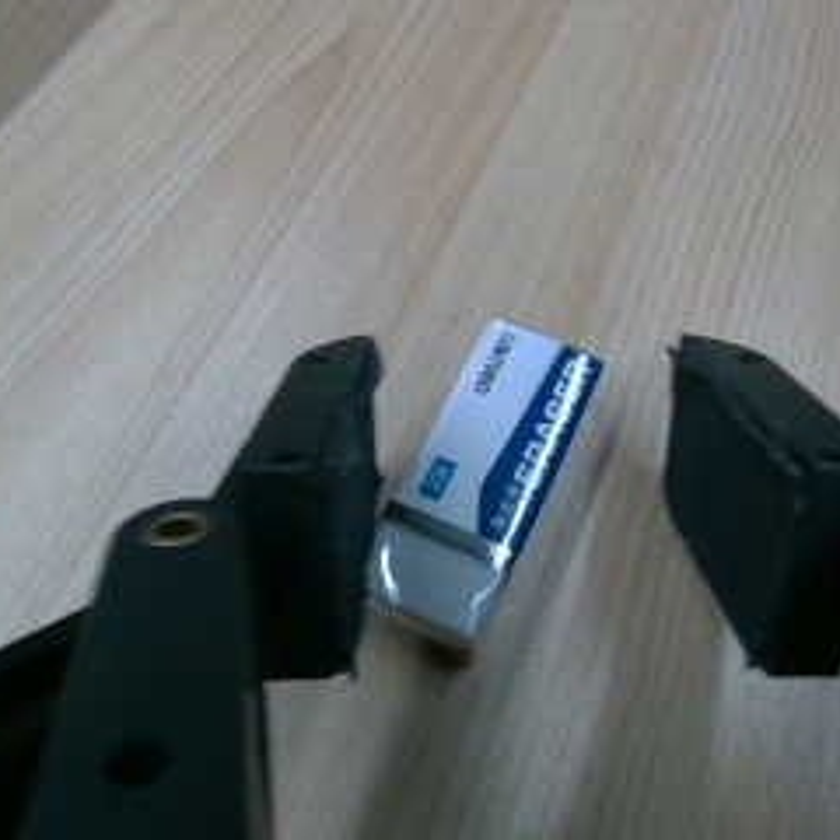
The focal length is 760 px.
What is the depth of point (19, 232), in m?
0.13
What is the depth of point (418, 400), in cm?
11.6
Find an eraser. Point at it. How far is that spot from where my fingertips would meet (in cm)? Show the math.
Where the fingertips would meet: at (540, 434), depth ≈ 11.2 cm
Eraser: at (460, 516), depth ≈ 9.3 cm
Ahead = object depth − fingertip depth = 9.3 − 11.2 = -1.9 cm
Right of the fingertips ≈ -1.1 cm
Down from the fingertips ≈ 1.0 cm
Total distance = √(ahead² + right² + down²) = √((-1.9)² + (-1.1)² + 1.0²) = 2.4 cm
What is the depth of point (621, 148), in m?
0.14
